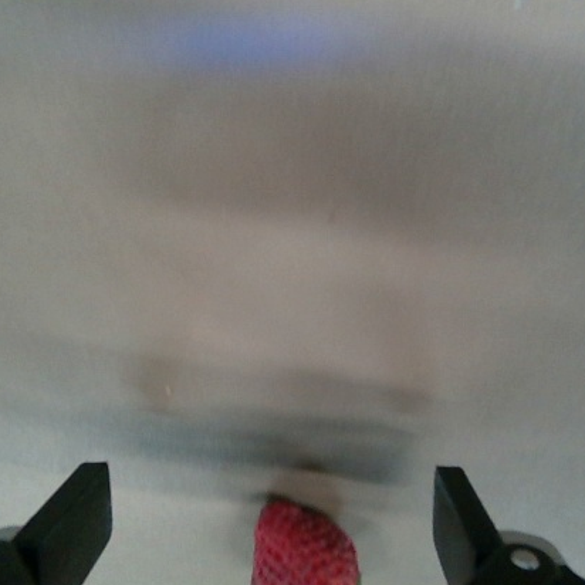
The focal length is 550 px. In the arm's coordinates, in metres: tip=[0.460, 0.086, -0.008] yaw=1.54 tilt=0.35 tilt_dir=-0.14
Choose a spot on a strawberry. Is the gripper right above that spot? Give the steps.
Strawberry: pixel (305, 560)
Going straight down, the gripper lands at: (278, 477)
Gap right in the picture ≈ 0.009 m
Gap up in the picture ≈ -0.008 m
Picture right, in the arm's axes = (cos(yaw), sin(yaw)) = (cos(1.54), sin(1.54)) = (0.031, 1.000)
Picture up, in the arm's axes = (-sin(yaw), cos(yaw)) = (-1.000, 0.031)
Move = gap right × picture right + gap up × picture up = 0.009 × (0.031, 1.000) + (-0.008) × (-1.000, 0.031) = (0.008, 0.009) m
Goal = tip + move = (0.460, 0.086) + (0.008, 0.009) = (0.468, 0.095) m
Length of the move = √(0.008² + 0.009²) = 0.012 m
Lined up (within 0.02 m)? 0.012 < 0.02, so yes
